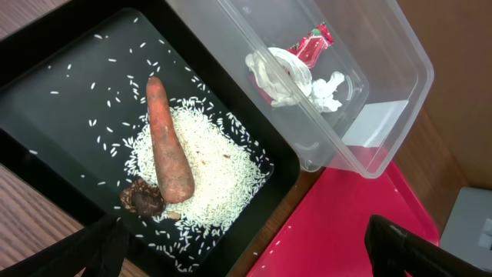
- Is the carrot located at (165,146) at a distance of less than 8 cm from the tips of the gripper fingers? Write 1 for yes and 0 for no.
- 0
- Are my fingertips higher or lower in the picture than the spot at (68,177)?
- lower
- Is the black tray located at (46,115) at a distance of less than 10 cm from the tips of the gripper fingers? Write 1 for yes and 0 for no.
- 0
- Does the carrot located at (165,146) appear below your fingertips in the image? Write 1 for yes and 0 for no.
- 0
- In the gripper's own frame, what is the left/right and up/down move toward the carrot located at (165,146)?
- 7.5 cm left, 3.7 cm down
